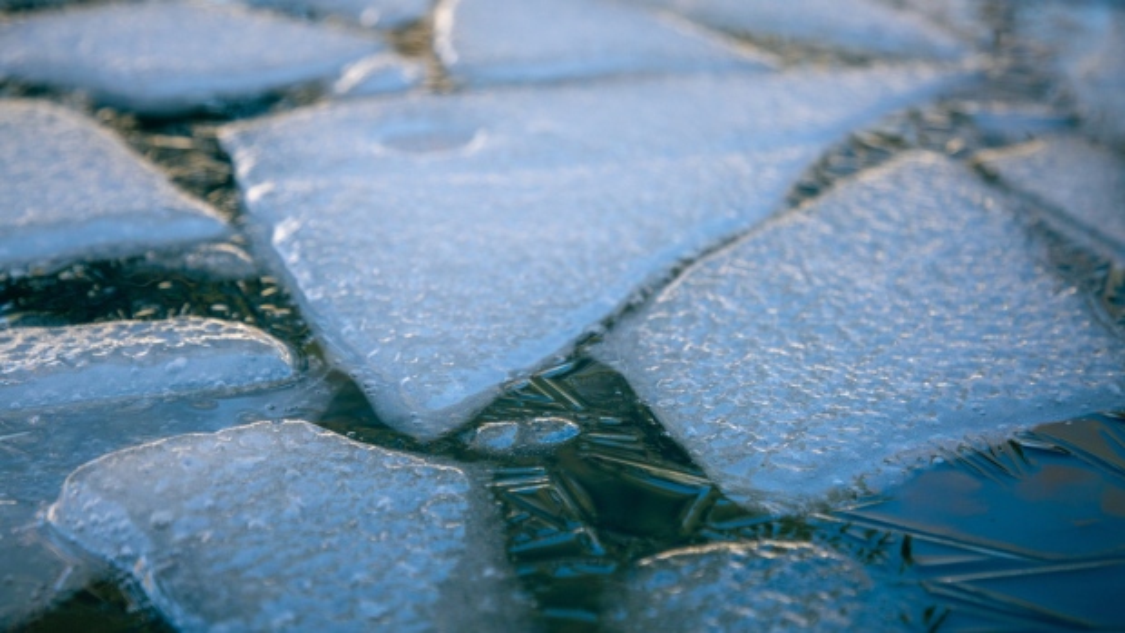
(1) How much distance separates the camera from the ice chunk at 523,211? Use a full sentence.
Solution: The ice chunk at 523,211 lies at roughly 928 mm from the camera.
